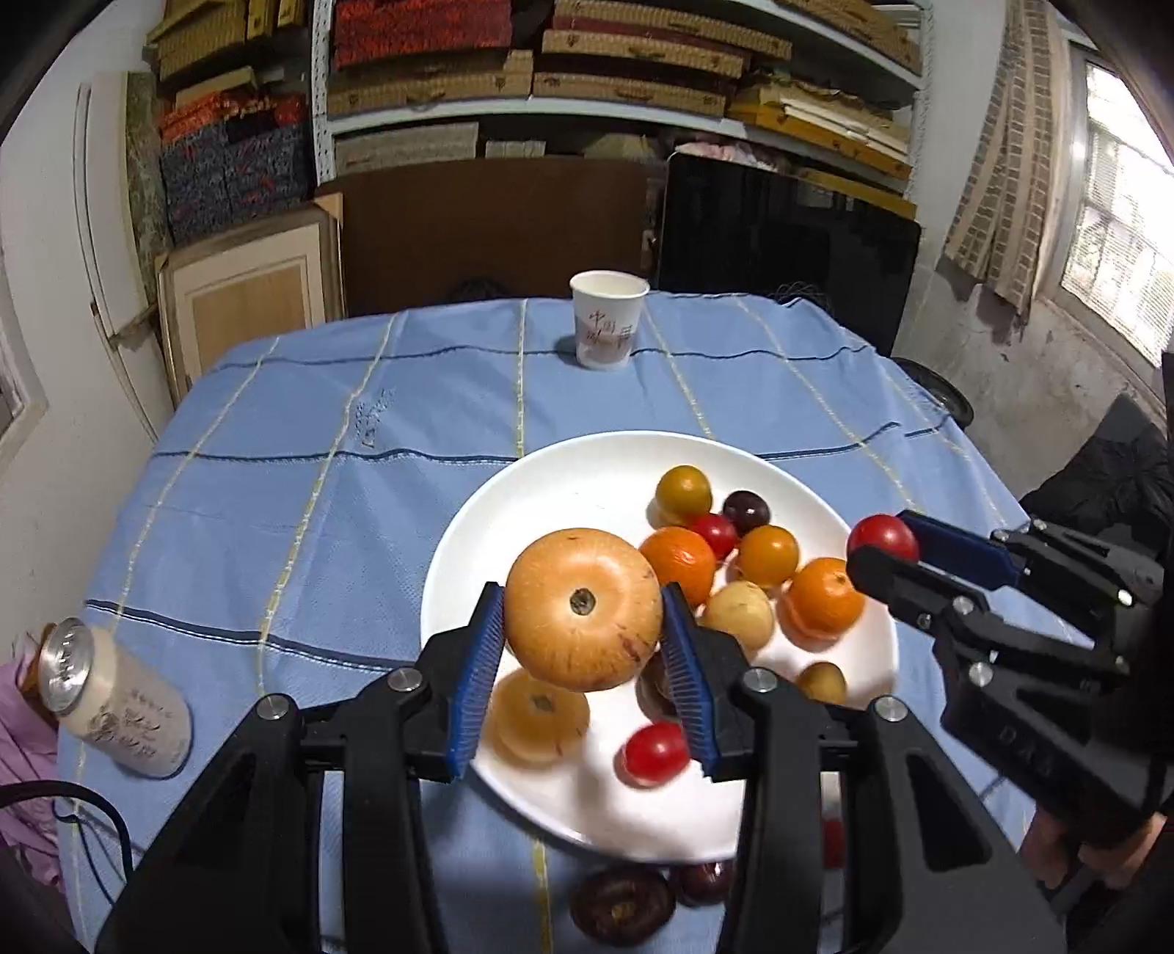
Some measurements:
Question: Is the paper cup too wide for a 0.11 m grip?
1. No
2. Yes
Answer: 1

Question: For reaching the paper cup, does the large tan-orange fruit at (582, 609) go up or down in the picture?
1. up
2. down
Answer: 1

Question: depth check: moving the large tan-orange fruit at (582, 609) to the white plate at (587, 470), does it go closer to the camera or farther from it?
1. closer
2. farther
Answer: 2

Question: Measured from the camera, is the large tan-orange fruit at (582, 609) farther or closer than the paper cup?
1. closer
2. farther
Answer: 1

